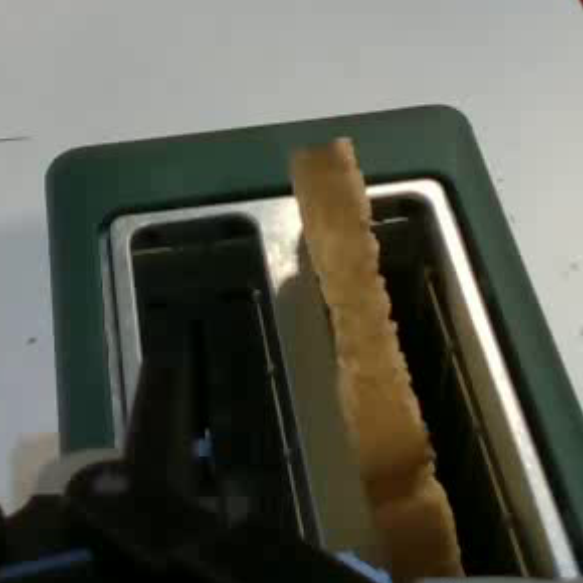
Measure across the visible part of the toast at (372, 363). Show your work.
Physical size ~ 1.4 cm
Edge pixels: (336, 373), (402, 356)
Apparent size = sqrt((402 - 336)**2 + (373 - 356)**2) = 68 px
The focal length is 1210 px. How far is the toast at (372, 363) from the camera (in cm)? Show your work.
Distance from the camera = focal length * physical size / apparent size = 1210 * 1.4 / 68 = 24.9 cm
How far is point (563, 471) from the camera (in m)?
0.277
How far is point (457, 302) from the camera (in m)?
0.317
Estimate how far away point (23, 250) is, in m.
0.541
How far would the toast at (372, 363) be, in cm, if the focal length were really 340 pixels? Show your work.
Distance from the camera = focal length * physical size / apparent size = 340 * 1.4 / 68 = 7.0 cm
